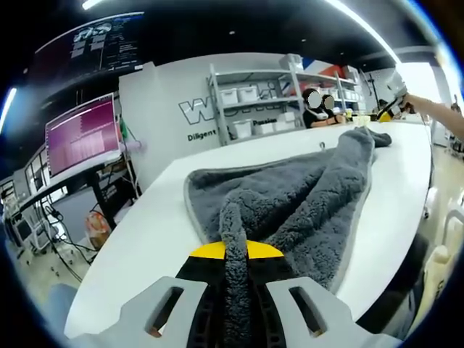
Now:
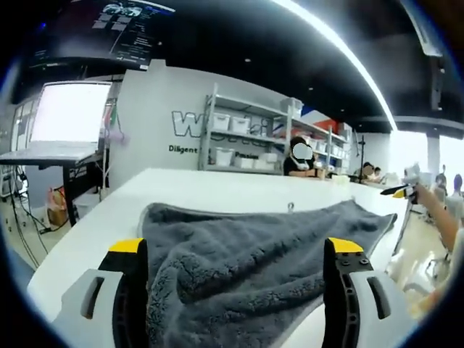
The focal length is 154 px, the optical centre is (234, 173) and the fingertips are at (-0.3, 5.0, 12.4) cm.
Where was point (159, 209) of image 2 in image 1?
[201, 175]
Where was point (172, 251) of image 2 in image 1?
[227, 195]
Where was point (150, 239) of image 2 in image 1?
[200, 204]
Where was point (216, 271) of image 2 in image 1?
[276, 198]
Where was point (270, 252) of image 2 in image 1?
[318, 176]
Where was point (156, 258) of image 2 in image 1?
[212, 215]
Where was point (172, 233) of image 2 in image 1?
[220, 191]
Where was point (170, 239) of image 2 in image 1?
[220, 195]
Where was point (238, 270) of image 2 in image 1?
[295, 195]
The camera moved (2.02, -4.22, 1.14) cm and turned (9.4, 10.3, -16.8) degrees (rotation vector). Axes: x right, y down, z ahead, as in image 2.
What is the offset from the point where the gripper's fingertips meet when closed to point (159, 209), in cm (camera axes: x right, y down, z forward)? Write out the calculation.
In image 1: (201, 175)
Lens distortion: too large to triangulate
Depth by eye: about 24.9 cm
Right of the camera: about -13.4 cm
Down from the camera: about 6.5 cm
From the fingertips = (right, down, depth) - fingertips = (-13.4, 6.5, 24.9) - (-0.3, 5.0, 12.4) = (-13.1, 1.5, 12.5) cm
Between the fingers? no
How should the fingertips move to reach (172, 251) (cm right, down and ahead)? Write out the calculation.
In image 1: (227, 195)
Lens distortion: too large to triangulate
Depth by eye: about 14.1 cm
Right of the camera: about -6.6 cm
Down from the camera: about 8.3 cm
From the fingertips = (right, down, depth) - fingertips = (-6.6, 8.3, 14.1) - (-0.3, 5.0, 12.4) = (-6.3, 3.3, 1.7) cm
Between the fingers? no
